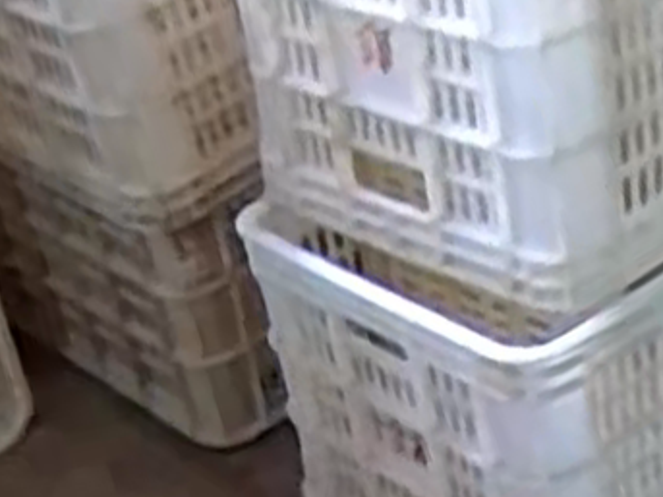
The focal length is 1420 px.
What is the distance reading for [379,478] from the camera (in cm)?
117.4

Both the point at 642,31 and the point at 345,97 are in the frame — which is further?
the point at 345,97

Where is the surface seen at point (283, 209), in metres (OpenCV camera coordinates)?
(-0.039, -0.031, 1.166)

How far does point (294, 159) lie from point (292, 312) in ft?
0.398

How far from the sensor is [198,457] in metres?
1.415

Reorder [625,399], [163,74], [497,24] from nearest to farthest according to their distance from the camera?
[497,24] → [625,399] → [163,74]

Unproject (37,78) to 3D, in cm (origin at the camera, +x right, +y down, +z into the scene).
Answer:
(-24.5, -14.3, 122.5)

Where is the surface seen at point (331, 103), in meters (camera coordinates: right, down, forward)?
(0.001, -0.107, 1.049)

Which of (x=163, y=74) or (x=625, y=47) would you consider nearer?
(x=625, y=47)

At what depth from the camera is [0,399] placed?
1.453 meters

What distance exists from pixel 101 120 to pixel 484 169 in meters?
0.388

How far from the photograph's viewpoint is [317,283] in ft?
3.569

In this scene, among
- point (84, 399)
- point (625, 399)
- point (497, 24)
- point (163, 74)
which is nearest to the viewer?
point (497, 24)

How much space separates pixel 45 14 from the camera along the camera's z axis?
45.52 inches

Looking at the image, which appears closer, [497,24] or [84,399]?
[497,24]

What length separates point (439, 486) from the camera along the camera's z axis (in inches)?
43.16

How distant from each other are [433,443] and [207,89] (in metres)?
0.362

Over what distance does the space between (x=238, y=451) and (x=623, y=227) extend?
21.63 inches

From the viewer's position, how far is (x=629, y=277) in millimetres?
981

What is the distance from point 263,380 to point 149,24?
1.278ft

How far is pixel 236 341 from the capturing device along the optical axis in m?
1.324

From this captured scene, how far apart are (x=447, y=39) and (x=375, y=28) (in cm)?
6.4

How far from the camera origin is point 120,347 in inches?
57.55
